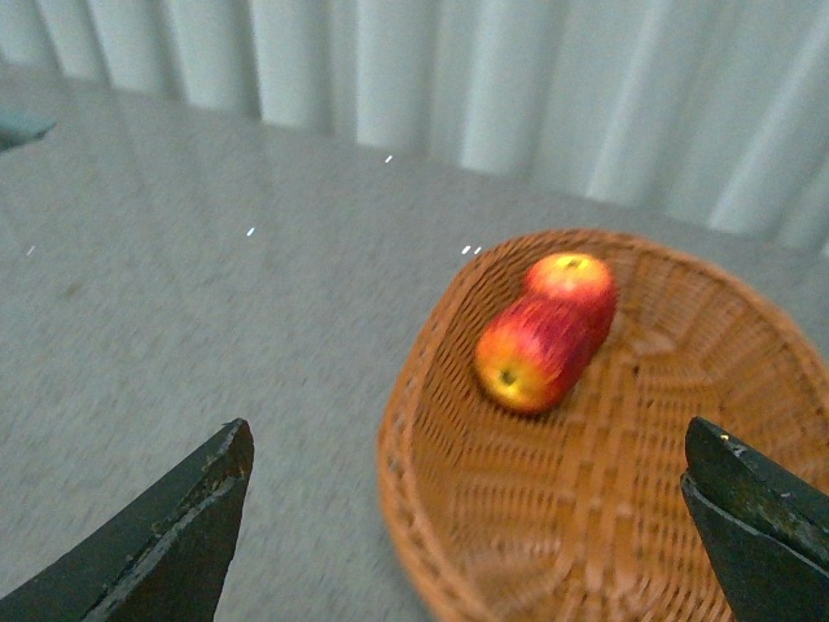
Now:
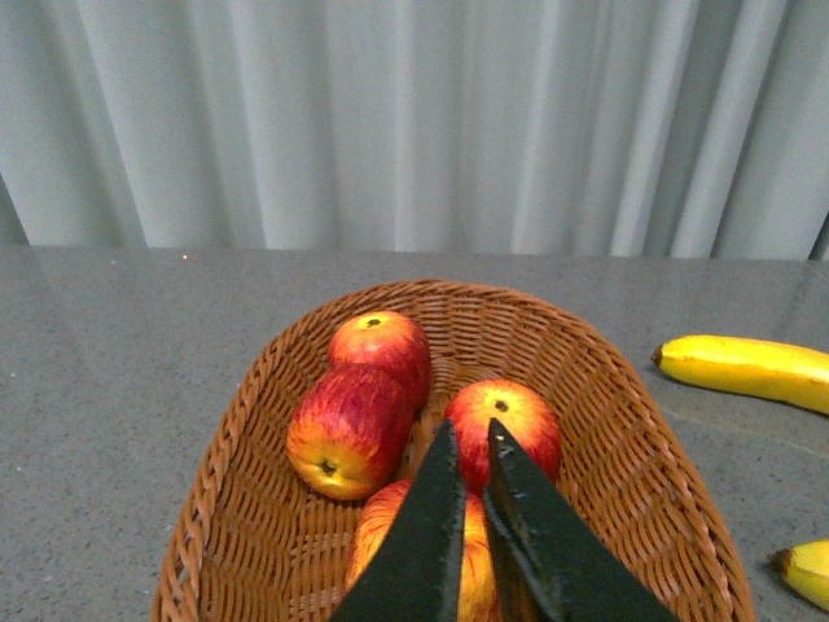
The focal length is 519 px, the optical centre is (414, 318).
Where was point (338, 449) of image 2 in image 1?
[523, 366]
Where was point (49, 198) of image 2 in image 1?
[287, 82]
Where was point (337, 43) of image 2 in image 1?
out of view
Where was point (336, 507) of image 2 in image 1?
[503, 413]
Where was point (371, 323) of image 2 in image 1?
[570, 264]
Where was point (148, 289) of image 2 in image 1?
[356, 182]
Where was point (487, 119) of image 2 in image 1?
[731, 76]
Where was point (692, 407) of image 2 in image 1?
out of view
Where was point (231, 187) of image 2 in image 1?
[444, 100]
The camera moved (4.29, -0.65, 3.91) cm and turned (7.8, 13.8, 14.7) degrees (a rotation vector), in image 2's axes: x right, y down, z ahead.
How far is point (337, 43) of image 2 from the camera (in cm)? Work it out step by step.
Same point in image 1: out of view, so can't triangulate
Depth by eye: about 53.9 cm
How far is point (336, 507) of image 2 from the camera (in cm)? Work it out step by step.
Same point in image 1: (503, 413)
Lens distortion: small
Corrected for the turn = (503, 413) rotated by (-7.8, -13.8, -14.7) degrees = (410, 475)
Disparity in x = 410 - 336 = 74 px
Pixels from centre = 410 - 414 = -4 px
Depth = (focal length * move right - pixels from centre * move ahead) / disparity = (519 * 4.29 - (-4) * 3.91) / 74 = (2226.51 - (-15.64)) / 74 = 2242.15 / 74 = 30.3 cm
